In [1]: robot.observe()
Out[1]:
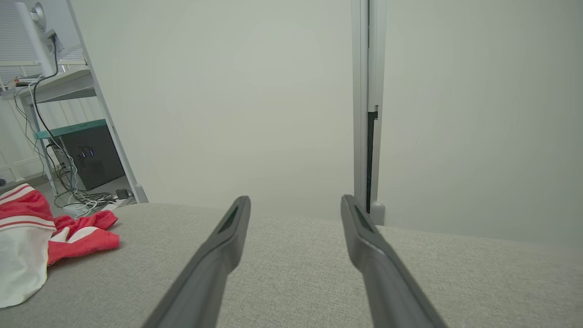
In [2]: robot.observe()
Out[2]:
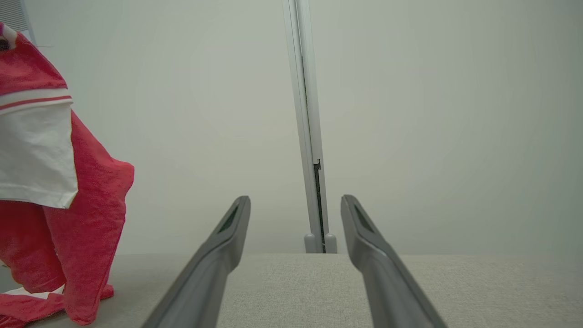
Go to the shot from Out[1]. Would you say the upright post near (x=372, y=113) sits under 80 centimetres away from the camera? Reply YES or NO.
YES
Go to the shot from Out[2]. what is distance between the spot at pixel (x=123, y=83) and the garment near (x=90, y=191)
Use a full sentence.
A straight line from the spot at pixel (x=123, y=83) to the garment near (x=90, y=191) would be 70.3 centimetres long.
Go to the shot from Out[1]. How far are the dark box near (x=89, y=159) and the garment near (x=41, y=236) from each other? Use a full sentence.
Between the dark box near (x=89, y=159) and the garment near (x=41, y=236), the distance is 198.6 centimetres.
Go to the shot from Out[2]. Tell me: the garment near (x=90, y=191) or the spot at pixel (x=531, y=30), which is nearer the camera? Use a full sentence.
Comparing the garment near (x=90, y=191) and the spot at pixel (x=531, y=30), the smaller distance from the camera belongs to the garment near (x=90, y=191).
